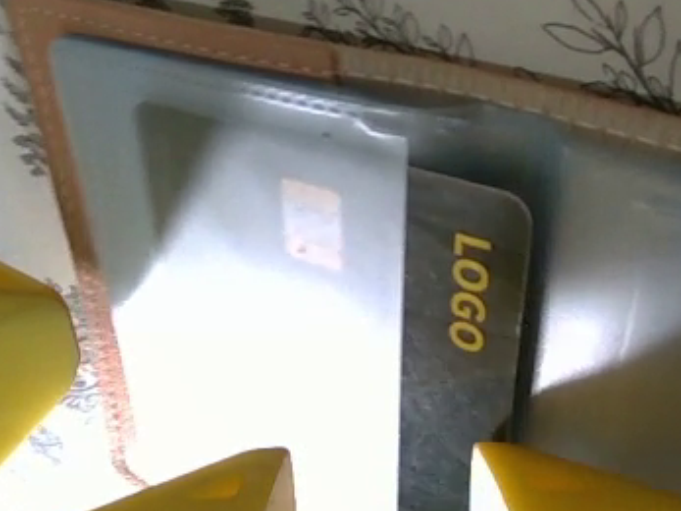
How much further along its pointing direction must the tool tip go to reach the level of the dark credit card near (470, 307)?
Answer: 0.8 cm
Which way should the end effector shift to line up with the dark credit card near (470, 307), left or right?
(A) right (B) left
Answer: A
